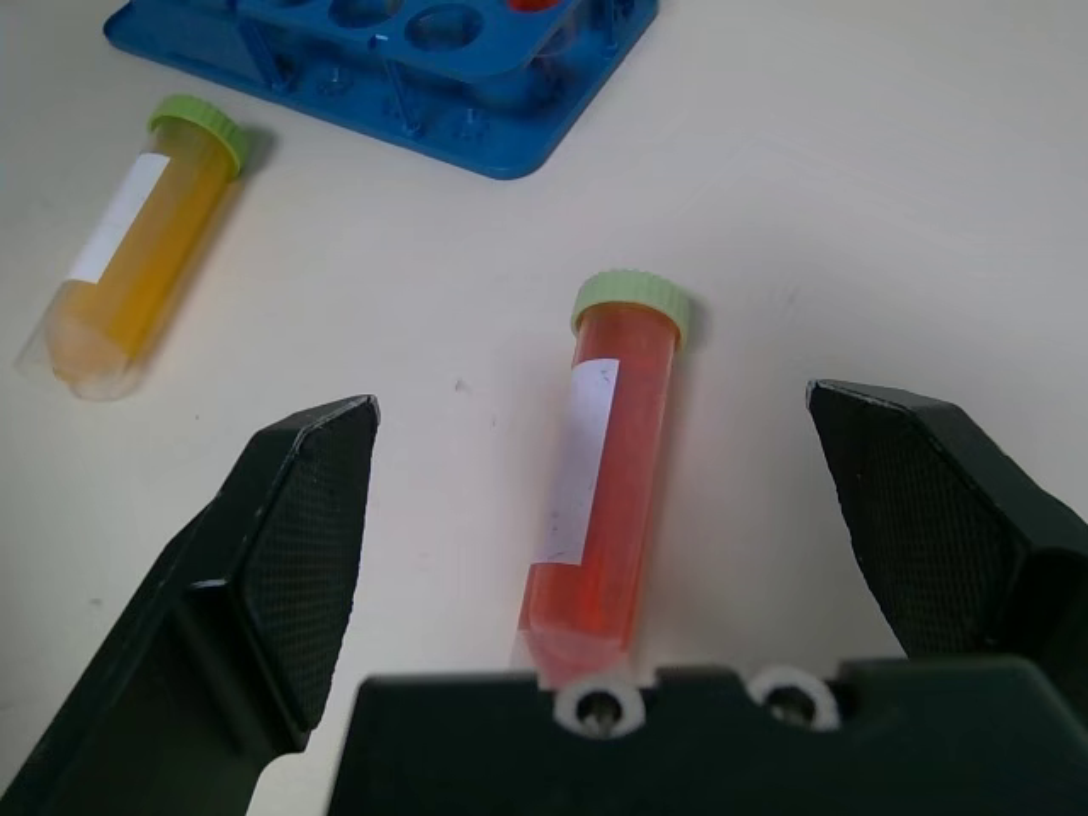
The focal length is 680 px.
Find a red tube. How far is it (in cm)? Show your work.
Position in the image: (606, 495)
Endpoints: (554, 472), (653, 489)
Apparent size = √((653 − 554)² + (489 − 472)²) = 100 px
Physical size ≈ 2.6 cm
Distance from the camera = focal length × physical size / apparent size = 680 × 2.6 / 100 = 17.7 cm
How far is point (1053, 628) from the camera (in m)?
0.062
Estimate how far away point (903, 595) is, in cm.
7.9
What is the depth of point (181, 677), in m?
0.059
